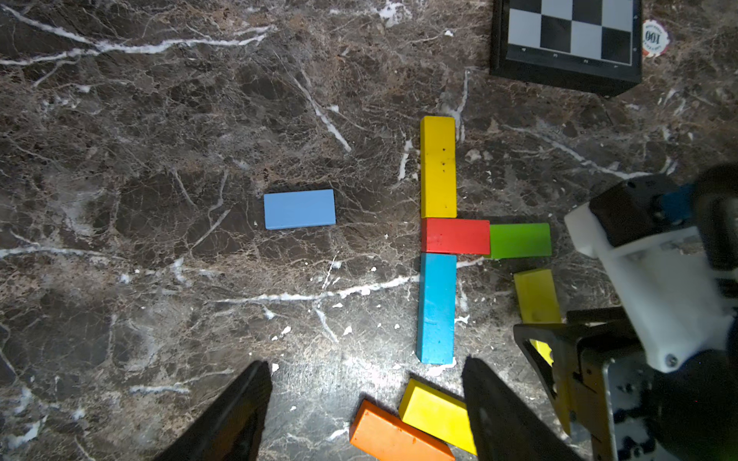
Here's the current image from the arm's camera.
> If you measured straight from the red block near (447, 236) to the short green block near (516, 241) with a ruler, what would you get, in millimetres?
67
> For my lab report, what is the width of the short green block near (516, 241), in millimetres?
29
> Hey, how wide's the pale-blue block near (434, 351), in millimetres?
32
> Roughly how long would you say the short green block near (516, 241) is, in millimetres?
58
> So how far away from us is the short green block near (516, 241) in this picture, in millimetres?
240
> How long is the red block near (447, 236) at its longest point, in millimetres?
62
